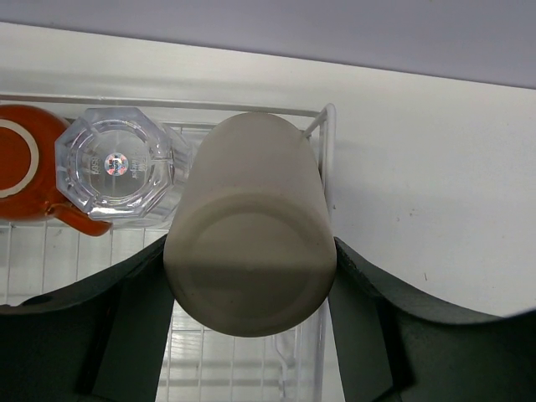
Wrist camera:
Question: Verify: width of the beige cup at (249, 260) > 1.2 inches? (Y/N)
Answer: Y

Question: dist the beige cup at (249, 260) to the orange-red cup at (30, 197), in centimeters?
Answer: ~17.8 centimeters

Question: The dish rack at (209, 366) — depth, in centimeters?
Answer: ~31.8 centimeters

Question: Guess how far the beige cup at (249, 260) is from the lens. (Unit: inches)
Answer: ~4.4 inches

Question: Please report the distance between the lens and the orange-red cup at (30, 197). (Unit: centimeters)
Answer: ~20.9 centimeters

